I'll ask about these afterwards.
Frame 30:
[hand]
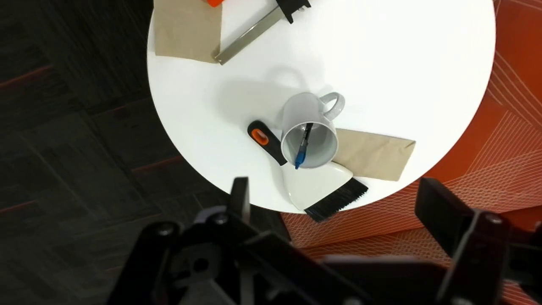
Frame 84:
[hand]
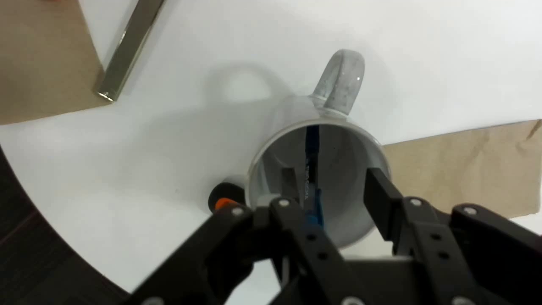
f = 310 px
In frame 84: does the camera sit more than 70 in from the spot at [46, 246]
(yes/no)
No
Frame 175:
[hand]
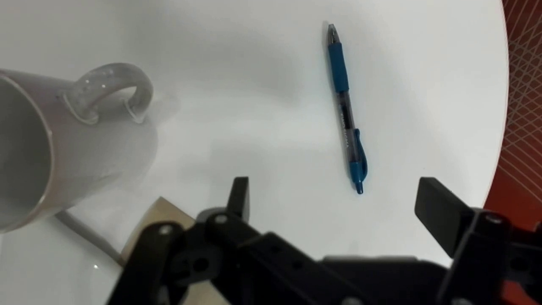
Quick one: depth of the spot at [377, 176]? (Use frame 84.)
6.0 in
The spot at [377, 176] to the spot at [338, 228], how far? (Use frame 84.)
3.1 in
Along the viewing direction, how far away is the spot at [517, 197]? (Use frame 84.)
13.3 in
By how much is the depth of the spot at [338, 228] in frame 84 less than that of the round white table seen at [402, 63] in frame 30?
12.8 in
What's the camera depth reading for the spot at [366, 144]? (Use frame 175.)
10.9 in
